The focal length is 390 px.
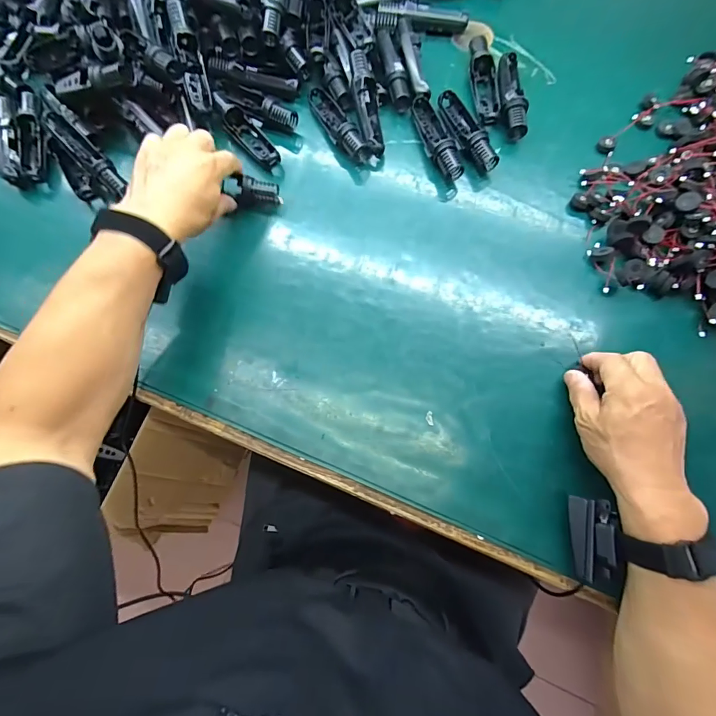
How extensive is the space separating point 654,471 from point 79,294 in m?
0.483

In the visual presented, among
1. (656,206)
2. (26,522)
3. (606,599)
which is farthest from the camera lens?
(656,206)

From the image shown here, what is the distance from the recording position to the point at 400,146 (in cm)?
50.0

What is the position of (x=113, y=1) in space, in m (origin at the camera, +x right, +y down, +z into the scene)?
(-0.326, -0.475, 0.514)

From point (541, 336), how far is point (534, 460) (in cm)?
13.3

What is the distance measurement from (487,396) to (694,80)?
1.561 feet

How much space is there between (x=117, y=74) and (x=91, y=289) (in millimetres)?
295

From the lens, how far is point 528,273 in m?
0.438

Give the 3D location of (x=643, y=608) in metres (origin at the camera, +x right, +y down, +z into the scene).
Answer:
(0.219, 0.193, 0.296)

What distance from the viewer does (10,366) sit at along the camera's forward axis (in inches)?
11.13

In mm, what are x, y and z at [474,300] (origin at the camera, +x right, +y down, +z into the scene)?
(131, -65, 433)

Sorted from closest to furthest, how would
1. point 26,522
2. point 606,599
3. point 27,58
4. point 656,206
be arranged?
point 26,522
point 606,599
point 656,206
point 27,58

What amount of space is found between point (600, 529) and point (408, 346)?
0.237 meters

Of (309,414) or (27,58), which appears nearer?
(309,414)

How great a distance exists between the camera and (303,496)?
57.3 centimetres

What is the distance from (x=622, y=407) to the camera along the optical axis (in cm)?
32.4

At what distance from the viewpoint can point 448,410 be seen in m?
0.401

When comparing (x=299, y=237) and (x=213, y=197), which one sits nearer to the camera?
(x=213, y=197)

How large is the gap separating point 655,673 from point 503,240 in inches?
15.99

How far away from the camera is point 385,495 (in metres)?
0.382

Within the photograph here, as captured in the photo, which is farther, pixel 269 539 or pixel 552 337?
pixel 269 539

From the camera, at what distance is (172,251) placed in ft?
1.152

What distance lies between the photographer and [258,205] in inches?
18.67
